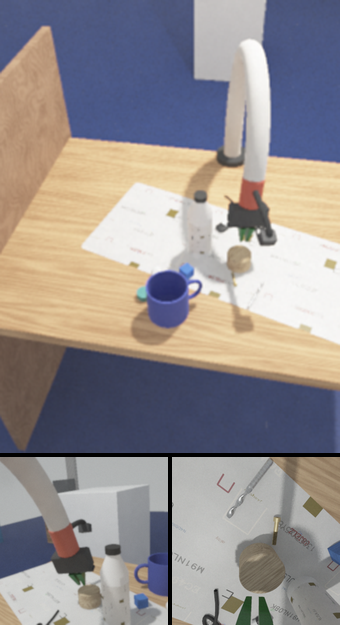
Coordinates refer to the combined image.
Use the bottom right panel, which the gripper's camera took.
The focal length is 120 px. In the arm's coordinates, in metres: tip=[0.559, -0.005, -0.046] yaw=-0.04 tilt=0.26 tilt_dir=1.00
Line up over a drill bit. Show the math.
Drill bit: pixel (251, 486)
Where the gripper would land: (253, 585)
Error right in the image ~ -0.001 m
Error up in the image ~ 0.112 m
Image right, in the arm's axes = (cos(yaw), sin(yaw)) = (cos(-0.04), sin(-0.04)) = (0.999, -0.040)
Image up, in the arm's axes = (-sin(yaw), cos(yaw)) = (0.040, 0.999)
Move = error right * image right + error up * image up = -0.001 * (0.999, -0.040) + 0.112 * (0.040, 0.999) = (0.003, 0.112) m
Goal = tip + move = (0.559, -0.005) + (0.003, 0.112) = (0.562, 0.107) m
Length of the move = sqrt(0.003**2 + 0.112**2) = 0.112 m
Lined up before moving (within 0.02 m)? 0.112 >= 0.02, so no
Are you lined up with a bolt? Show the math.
Bolt: pixel (275, 529)
Where the gripper would land: (253, 585)
Error right in the image ~ 0.032 m
Error up in the image ~ 0.061 m
Image right, in the arm's axes = (cos(yaw), sin(yaw)) = (cos(-0.04), sin(-0.04)) = (0.999, -0.040)
Image up, in the arm's axes = (-sin(yaw), cos(yaw)) = (0.040, 0.999)
Move = error right * image right + error up * image up = 0.032 * (0.999, -0.040) + 0.061 * (0.040, 0.999) = (0.034, 0.060) m
Goal = tip + move = (0.559, -0.005) + (0.034, 0.060) = (0.593, 0.055) m
Length of the move = sqrt(0.034**2 + 0.060**2) = 0.069 m
Lined up (within 0.02 m)? 0.069 >= 0.02, so no
